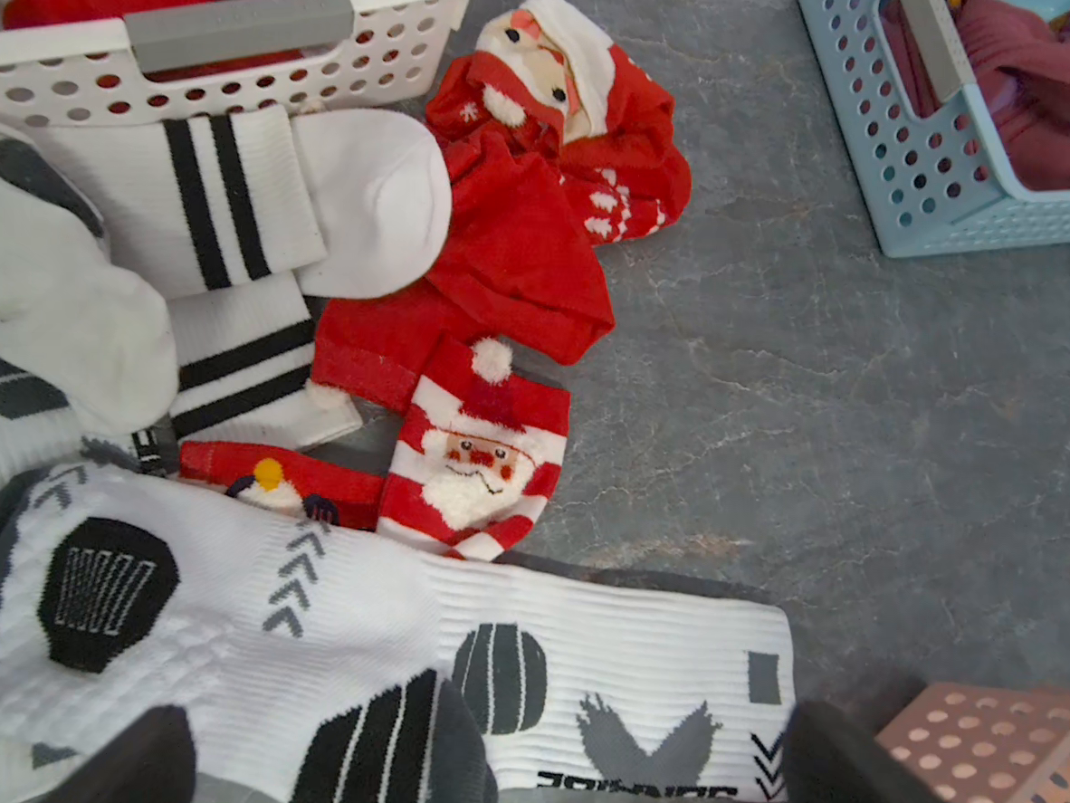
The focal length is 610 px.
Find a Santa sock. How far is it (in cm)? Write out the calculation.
Location: (475, 469)
Endpoints: (404, 425), (557, 479)
Size in the image = √((557 − 404)² + (479 − 425)²) = 162 px
Actual size ≈ 7.7 cm
Depth = focal length × actual size / size in the image = 610 × 7.7 / 162 = 29.0 cm
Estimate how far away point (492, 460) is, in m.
0.276
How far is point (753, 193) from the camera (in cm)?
37.3
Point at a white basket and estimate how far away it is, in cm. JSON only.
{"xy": [372, 24], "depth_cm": 25.6}
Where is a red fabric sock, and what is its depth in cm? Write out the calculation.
Location: (270, 477)
Endpoints: (181, 451), (378, 509)
Size in the image = √((378 − 181)² + (509 − 451)²) = 205 px
Actual size ≈ 8.2 cm
Depth = focal length × actual size / size in the image = 610 × 8.2 / 205 = 24.4 cm
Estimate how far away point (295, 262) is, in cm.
26.5
